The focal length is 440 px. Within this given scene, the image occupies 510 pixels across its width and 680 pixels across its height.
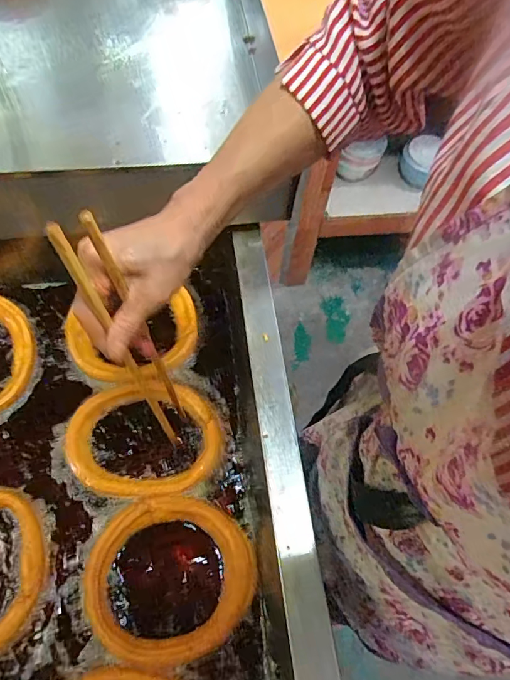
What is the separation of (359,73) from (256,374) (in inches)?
11.89

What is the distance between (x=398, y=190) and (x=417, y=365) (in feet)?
4.150

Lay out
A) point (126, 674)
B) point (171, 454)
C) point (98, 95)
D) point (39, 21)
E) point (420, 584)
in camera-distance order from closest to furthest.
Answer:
point (420, 584) → point (126, 674) → point (171, 454) → point (39, 21) → point (98, 95)

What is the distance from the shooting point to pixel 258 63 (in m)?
1.487

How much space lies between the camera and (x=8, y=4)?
108.5cm

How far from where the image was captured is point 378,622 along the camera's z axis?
48.4 centimetres

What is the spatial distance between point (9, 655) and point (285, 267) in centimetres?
140.0

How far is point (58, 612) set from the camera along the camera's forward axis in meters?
0.464

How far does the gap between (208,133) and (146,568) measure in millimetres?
1500

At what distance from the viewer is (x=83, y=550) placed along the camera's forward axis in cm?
49.8

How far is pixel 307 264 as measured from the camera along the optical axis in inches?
66.10

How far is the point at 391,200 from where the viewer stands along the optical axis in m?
1.388

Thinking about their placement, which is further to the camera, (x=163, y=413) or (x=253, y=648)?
(x=163, y=413)

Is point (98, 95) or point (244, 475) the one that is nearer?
point (244, 475)

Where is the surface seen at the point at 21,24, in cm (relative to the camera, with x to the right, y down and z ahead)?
(-56.1, -73.9, 113.0)

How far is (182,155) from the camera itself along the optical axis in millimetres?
1637

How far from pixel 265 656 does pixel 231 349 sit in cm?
40.2

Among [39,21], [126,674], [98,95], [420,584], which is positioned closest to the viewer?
[420,584]

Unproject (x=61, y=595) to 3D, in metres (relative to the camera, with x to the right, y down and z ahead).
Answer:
(-0.231, 0.304, 0.475)

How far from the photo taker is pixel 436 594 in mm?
352

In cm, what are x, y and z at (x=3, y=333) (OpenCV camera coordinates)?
(-38.9, -0.7, 66.4)

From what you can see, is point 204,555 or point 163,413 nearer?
point 204,555

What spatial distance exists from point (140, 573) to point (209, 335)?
1.112ft
